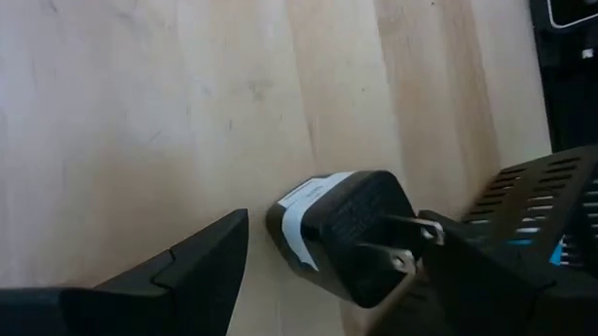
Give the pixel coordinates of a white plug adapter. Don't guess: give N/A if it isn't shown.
N/A
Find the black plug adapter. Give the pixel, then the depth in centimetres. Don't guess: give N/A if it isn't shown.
[347, 233], 9.3 cm
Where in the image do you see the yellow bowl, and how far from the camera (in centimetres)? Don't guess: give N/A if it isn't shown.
N/A
